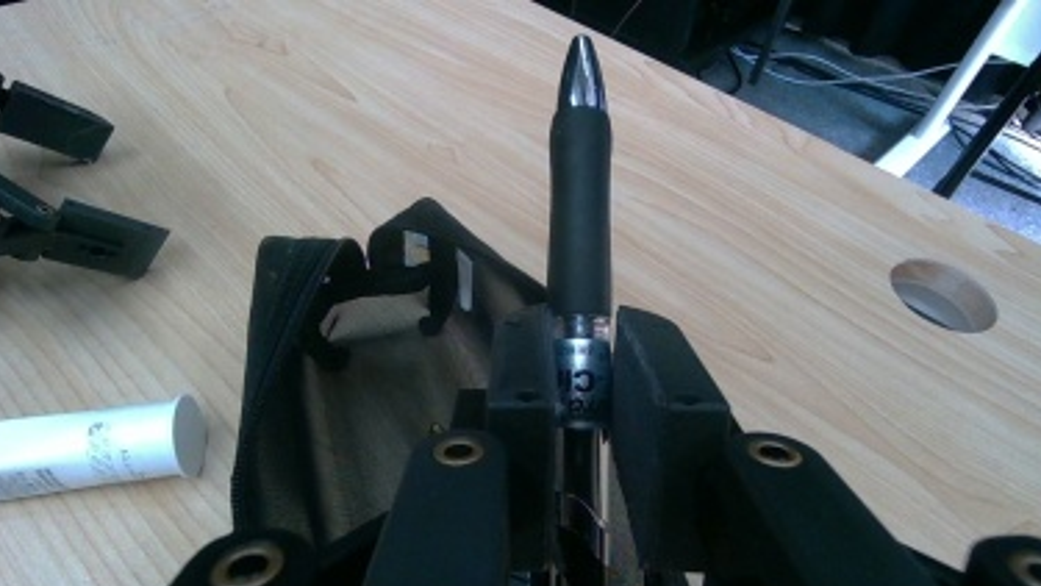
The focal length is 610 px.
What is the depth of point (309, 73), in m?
0.375
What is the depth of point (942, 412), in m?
0.247
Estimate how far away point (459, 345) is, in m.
0.243
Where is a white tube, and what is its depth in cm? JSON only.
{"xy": [9, 459], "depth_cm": 17.9}
